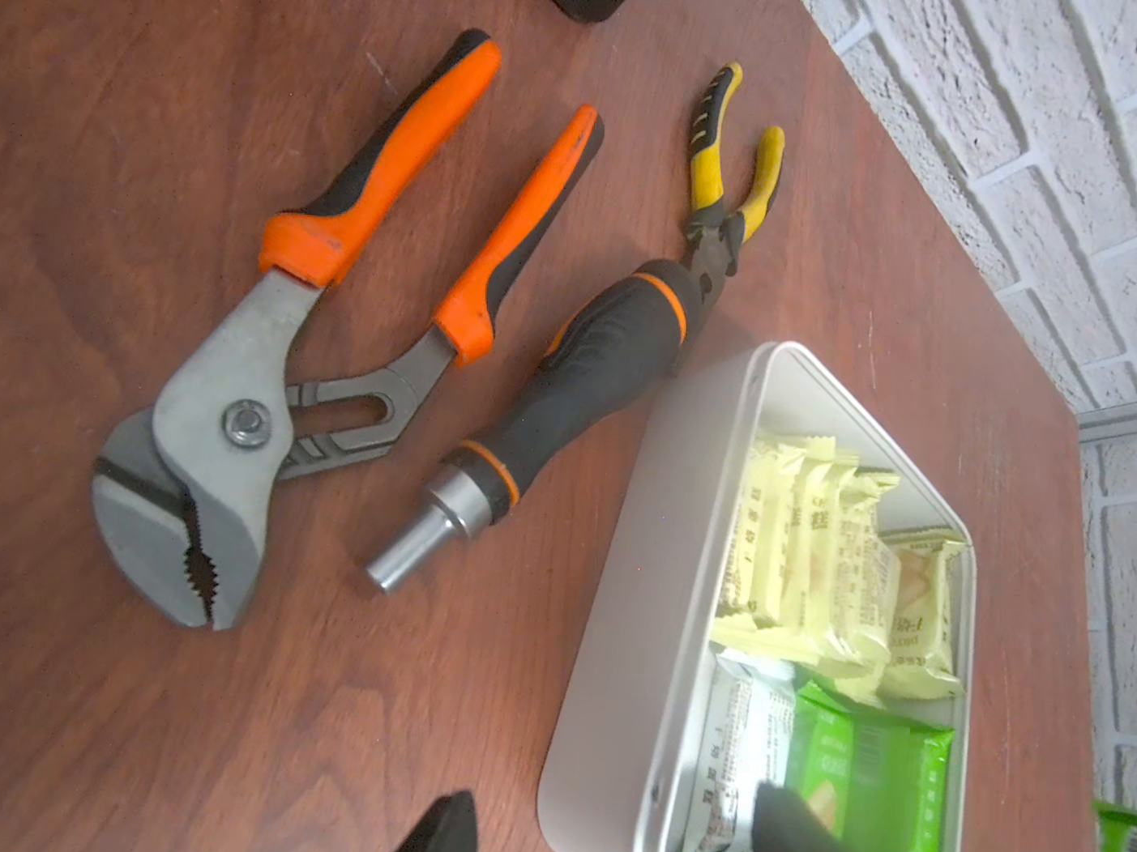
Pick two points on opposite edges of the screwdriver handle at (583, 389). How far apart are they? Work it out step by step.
True size ≈ 2.8 cm
Endpoints: (548, 348), (606, 415)
Size in pixels = sqrt((606 - 548)^2 + (415 - 348)^2) = 89 px
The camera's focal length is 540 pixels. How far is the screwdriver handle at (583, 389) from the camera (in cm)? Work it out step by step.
Depth = focal length * true size / size in pixels = 540 * 2.8 / 89 = 17.0 cm
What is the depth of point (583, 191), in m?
0.221
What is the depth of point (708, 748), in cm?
22.2
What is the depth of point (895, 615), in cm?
28.6
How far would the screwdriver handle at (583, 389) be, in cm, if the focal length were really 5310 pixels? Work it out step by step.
Depth = focal length * true size / size in pixels = 5310 * 2.8 / 89 = 167.1 cm
